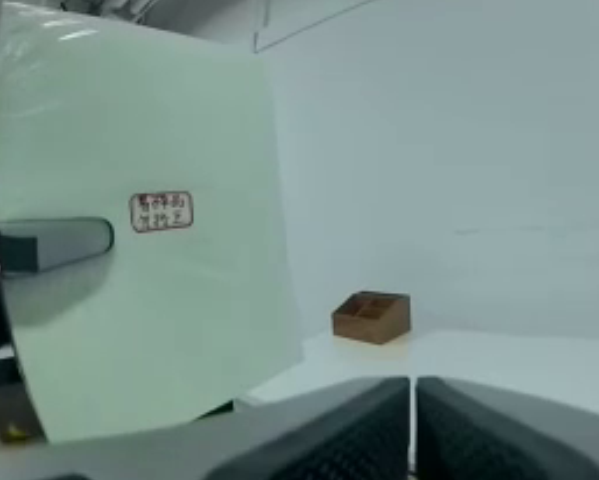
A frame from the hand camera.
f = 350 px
Which would the camera see as farther away: the white table at x=492, y=364 or the surface at x=364, y=366? Reply in plain English.
=> When the white table at x=492, y=364 and the surface at x=364, y=366 are compared by camera distance, the farther is the surface at x=364, y=366.
Which is at less depth: the surface at x=413, y=199 or the surface at x=548, y=229? Reply in plain English.
=> Of the surface at x=413, y=199 and the surface at x=548, y=229, the camera is closer to the surface at x=548, y=229.
Based on this photo, what's the distance between the white table at x=492, y=364 and the small brown box at x=369, y=318? Reply in plain English.
=> The direct distance between the white table at x=492, y=364 and the small brown box at x=369, y=318 works out to 40.3 cm.
